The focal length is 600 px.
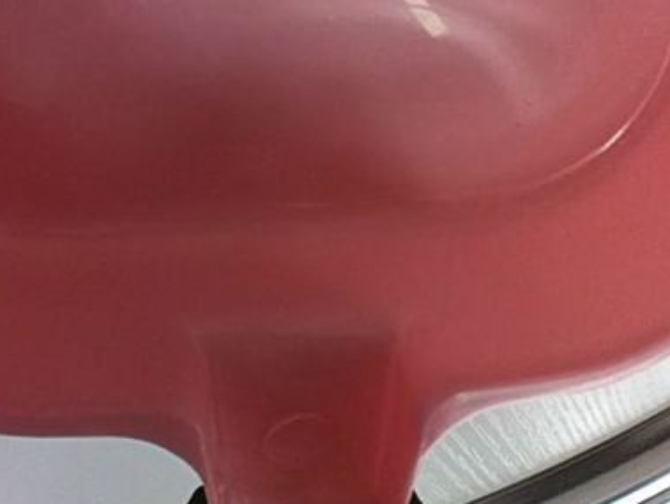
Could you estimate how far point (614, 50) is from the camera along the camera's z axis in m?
0.076

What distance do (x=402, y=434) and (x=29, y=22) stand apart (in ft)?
0.226

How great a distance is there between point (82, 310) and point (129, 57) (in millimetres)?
33

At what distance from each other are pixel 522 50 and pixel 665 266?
35 millimetres

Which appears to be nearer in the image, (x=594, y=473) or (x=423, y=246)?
(x=423, y=246)

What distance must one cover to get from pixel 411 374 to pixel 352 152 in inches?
1.18

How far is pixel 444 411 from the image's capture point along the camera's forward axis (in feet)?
0.230

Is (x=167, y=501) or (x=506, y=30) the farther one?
(x=167, y=501)

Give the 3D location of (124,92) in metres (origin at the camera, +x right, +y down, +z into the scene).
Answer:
(-0.027, -0.020, 0.071)

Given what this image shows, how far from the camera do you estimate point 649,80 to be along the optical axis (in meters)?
0.078

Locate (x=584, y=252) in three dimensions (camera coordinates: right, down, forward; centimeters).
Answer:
(3.4, 0.0, 7.8)

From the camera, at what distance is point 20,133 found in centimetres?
7.1

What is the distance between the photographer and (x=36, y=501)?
0.166 meters

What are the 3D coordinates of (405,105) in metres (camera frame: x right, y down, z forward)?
(0.009, -0.019, 0.077)

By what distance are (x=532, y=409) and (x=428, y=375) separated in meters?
0.088

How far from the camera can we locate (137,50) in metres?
0.069

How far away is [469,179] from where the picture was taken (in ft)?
0.275

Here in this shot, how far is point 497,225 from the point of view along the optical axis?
83 mm

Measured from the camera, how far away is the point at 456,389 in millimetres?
70

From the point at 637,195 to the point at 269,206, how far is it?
5.2cm
